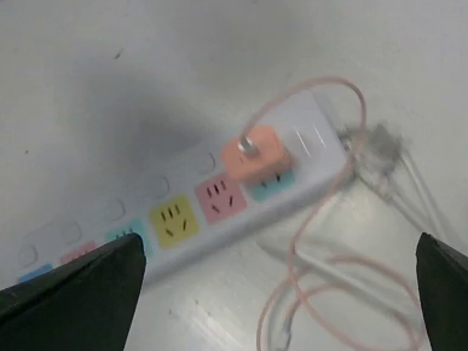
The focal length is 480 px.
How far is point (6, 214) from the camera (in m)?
0.425
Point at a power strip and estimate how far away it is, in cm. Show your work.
Pixel: (186, 209)
Edge pixels: (157, 167), (201, 256)
Span in pixels = √((201 - 157)² + (256 - 167)²) = 99 px
Actual span ≈ 7.9 cm
Depth = focal length × actual span / span in pixels = 480 × 7.9 / 99 = 38.3 cm
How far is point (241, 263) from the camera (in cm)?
38.5
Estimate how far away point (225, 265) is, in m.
0.386
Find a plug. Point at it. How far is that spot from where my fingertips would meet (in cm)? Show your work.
Where the fingertips would meet: at (277, 248), depth ≈ 14.9 cm
Plug: at (246, 167), depth ≈ 32.2 cm
Ahead = object depth - fingertip depth = 32.2 - 14.9 = 17.3 cm
Right of the fingertips ≈ -2.8 cm
Down from the fingertips ≈ -3.3 cm
Straight-line distance = √(ahead² + right² + down²) = √(17.3² + (-2.8)² + (-3.3)²) = 17.8 cm
